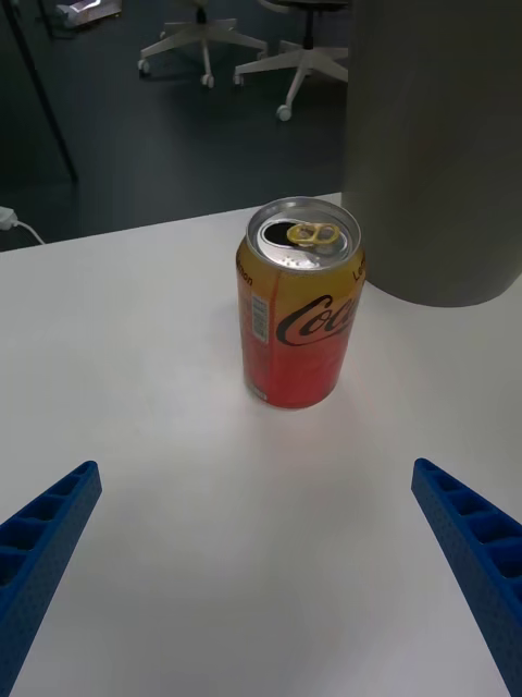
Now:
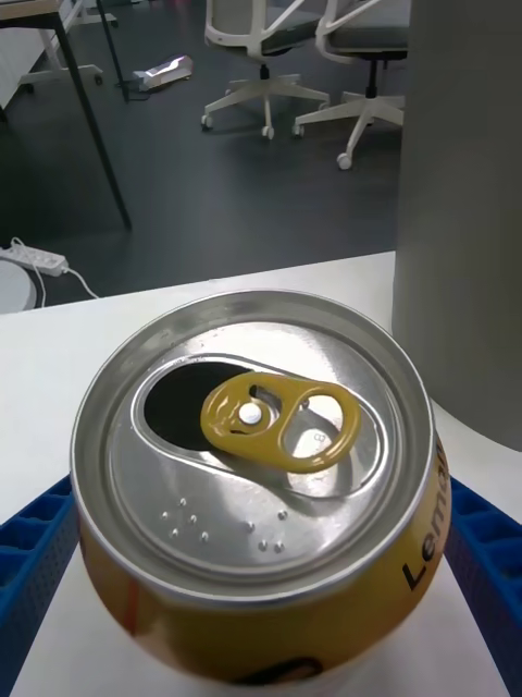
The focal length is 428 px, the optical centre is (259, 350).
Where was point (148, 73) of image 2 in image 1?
[73, 8]
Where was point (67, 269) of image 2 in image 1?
[18, 222]
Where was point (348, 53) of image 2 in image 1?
[286, 3]
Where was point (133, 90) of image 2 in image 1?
[57, 27]
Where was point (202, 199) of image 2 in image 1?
[148, 150]
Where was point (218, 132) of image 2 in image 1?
[156, 78]
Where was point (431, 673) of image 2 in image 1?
[367, 392]
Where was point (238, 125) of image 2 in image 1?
[177, 72]
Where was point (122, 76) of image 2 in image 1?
[44, 9]
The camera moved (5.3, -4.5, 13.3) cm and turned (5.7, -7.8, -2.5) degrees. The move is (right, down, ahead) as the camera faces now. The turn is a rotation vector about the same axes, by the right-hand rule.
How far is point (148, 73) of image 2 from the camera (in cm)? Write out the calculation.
In image 1: (73, 8)
Lens distortion: small
Without the rotation = (73, 8) rotated by (-5.7, 7.8, 2.5) degrees = (161, 80)
Disparity in x = 161 - 148 = 13 px
Pixels from centre = 161 - 259 = -98 px
Depth = (focal length * move right - pixels from centre * move ahead) / disparity = (428 * 5.3 - (-98) * 13.3) / 13 = (2268.4 - (-1303.4)) / 13 = 3571.8 / 13 = 274.8 cm
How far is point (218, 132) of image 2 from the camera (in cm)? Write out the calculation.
In image 1: (156, 78)
Lens distortion: small
Without the rotation = (156, 78) rotated by (-5.7, 7.8, 2.5) degrees = (230, 137)
Disparity in x = 230 - 218 = 12 px
Pixels from centre = 230 - 259 = -29 px
Depth = (focal length * move right - pixels from centre * move ahead) / disparity = (428 * 5.3 - (-29) * 13.3) / 12 = (2268.4 - (-385.7)) / 12 = 2654.1 / 12 = 221.2 cm
